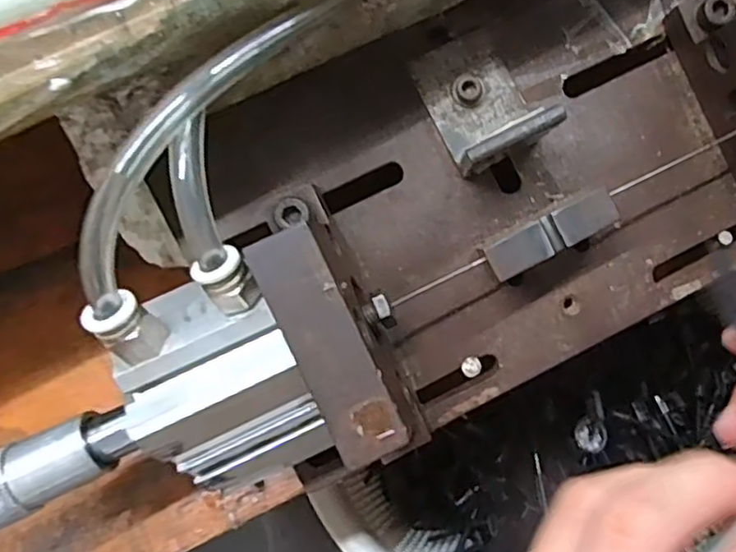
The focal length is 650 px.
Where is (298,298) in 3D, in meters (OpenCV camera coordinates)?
(-0.017, 0.006, 0.191)

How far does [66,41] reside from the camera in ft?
0.605

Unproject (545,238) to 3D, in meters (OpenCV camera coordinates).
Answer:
(0.064, -0.013, 0.222)

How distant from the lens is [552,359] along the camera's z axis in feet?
0.833

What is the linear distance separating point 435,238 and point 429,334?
38mm

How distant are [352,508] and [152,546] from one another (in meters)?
0.191

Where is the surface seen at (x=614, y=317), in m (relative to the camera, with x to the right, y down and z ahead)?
(0.102, 0.017, 0.252)

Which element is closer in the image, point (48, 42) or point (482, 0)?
point (48, 42)

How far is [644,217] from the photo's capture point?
0.812ft

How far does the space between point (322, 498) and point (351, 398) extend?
0.287 m

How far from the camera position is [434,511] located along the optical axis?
48.0 cm

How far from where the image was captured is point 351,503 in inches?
18.28

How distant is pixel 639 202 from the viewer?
247mm

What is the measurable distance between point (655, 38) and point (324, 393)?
0.190m

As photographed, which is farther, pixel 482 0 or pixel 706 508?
pixel 482 0

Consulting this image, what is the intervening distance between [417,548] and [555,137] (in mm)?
341

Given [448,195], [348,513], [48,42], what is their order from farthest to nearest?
[348,513] > [448,195] > [48,42]

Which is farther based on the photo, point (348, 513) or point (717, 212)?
point (348, 513)

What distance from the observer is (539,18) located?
0.808 ft

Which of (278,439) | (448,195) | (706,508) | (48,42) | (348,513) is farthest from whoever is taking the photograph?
(348,513)

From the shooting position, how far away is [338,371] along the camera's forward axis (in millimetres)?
191

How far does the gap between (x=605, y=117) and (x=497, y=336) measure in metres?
0.099

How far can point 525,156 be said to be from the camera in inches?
9.88
